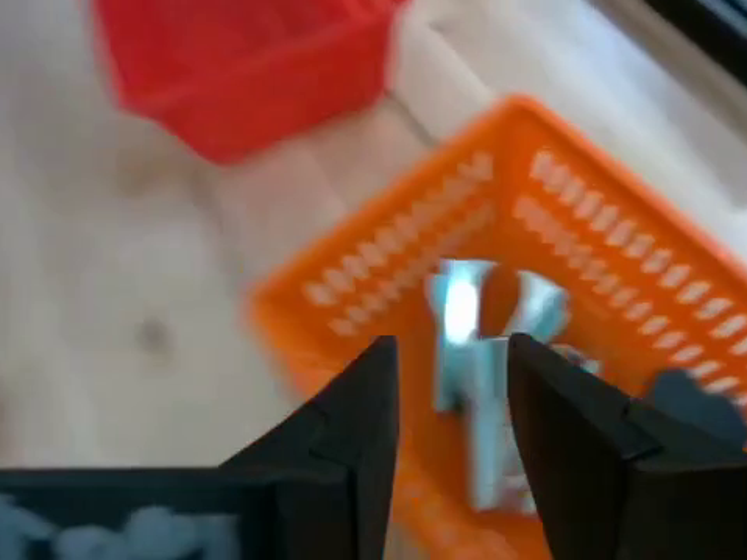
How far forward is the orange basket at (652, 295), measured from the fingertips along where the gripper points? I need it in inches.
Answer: The orange basket at (652, 295) is 2.4 inches ahead.
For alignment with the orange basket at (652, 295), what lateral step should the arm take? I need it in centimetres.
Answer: 6.9 centimetres right, approximately.
